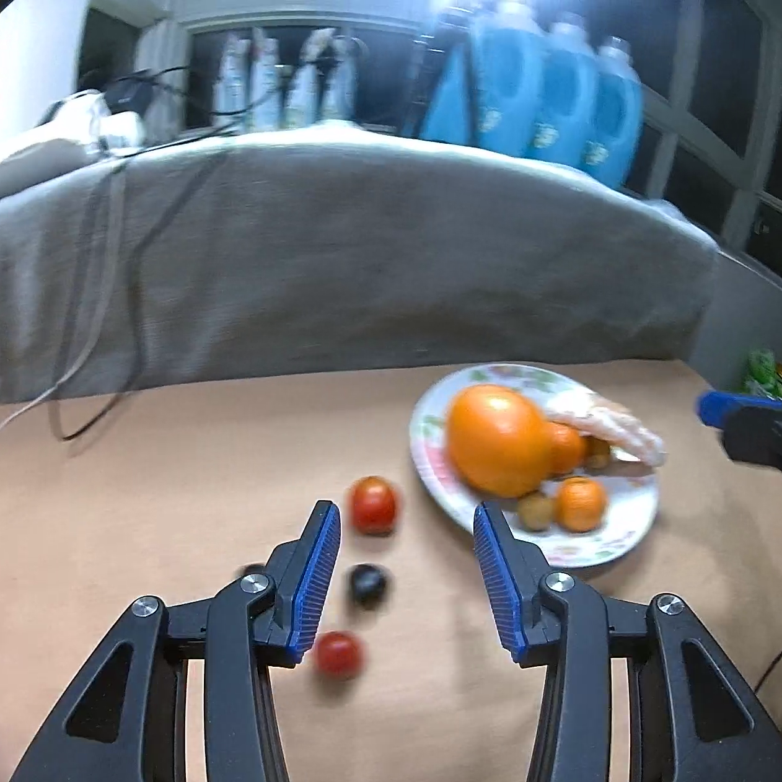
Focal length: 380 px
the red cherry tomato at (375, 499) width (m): 0.026
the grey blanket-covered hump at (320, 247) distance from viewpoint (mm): 240
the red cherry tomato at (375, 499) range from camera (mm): 204
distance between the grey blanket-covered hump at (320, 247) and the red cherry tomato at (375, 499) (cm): 16.9
